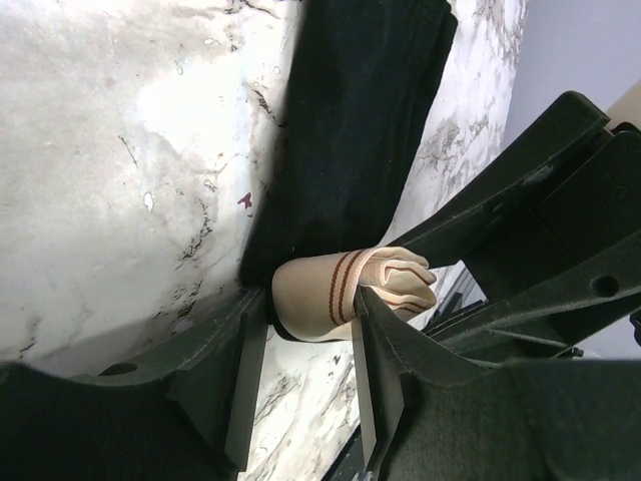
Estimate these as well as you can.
The 3D distance between the spot at (28,22) and the spot at (235,188) comes to 2.6 inches.
A straight line from the spot at (102,160) to the spot at (194,355) would be 2.0 inches long.
Of the spot at (191,202) and the spot at (102,160), the one sitting further away is the spot at (191,202).
The distance from the camera to the spot at (28,22) is 2.9 inches.
The depth of the spot at (194,355) is 3.2 inches.
The depth of the spot at (175,183) is 4.3 inches.
